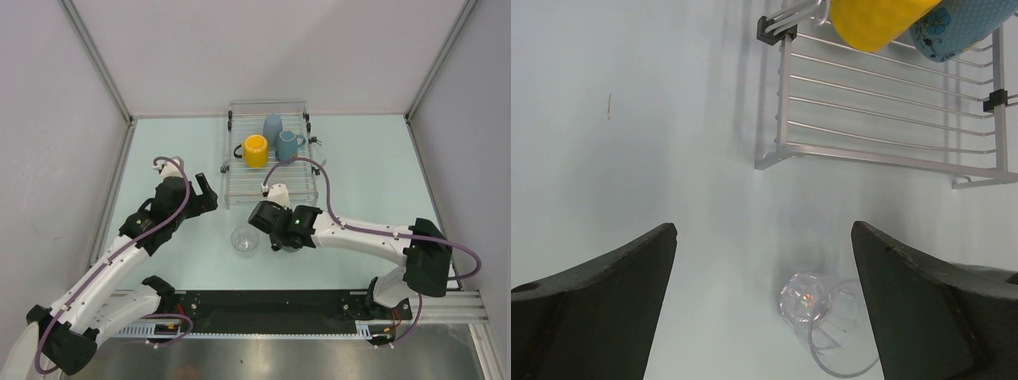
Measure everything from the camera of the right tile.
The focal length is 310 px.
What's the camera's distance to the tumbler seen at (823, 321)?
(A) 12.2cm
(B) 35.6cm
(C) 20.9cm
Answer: (B)
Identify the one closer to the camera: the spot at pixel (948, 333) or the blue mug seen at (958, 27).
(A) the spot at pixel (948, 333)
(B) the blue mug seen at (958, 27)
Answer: (A)
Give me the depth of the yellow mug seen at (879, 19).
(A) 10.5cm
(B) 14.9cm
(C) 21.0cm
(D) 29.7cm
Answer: (D)
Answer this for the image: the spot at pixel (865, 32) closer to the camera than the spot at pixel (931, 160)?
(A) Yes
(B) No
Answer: (A)
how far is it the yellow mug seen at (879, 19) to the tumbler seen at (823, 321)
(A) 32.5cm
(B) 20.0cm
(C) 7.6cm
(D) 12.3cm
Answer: (A)
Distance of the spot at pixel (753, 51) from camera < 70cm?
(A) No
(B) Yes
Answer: (B)
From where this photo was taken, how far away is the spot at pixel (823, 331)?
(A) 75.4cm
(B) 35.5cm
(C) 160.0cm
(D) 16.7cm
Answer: (B)
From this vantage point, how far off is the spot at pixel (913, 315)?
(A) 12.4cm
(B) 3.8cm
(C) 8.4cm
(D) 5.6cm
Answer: (C)
